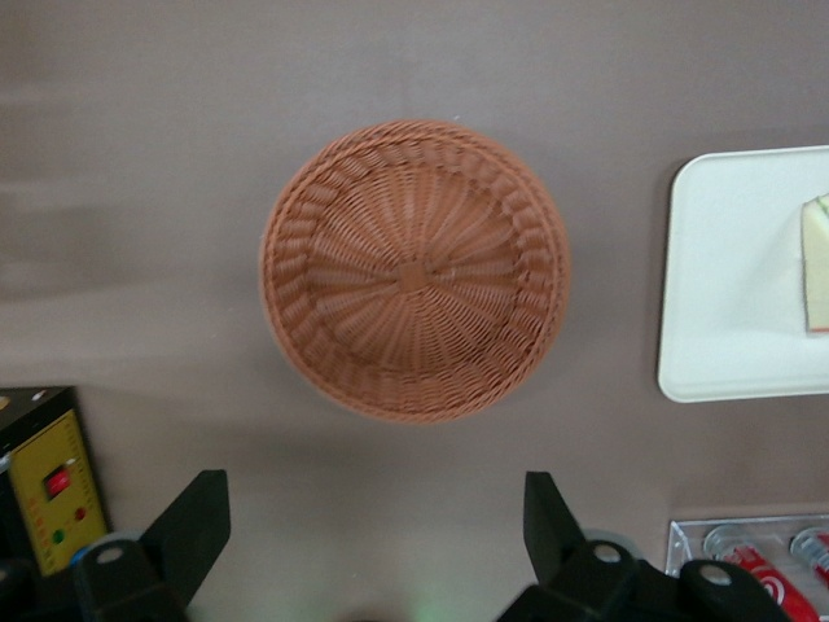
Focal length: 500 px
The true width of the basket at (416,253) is 288 millimeters.
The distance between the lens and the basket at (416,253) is 508 millimeters.
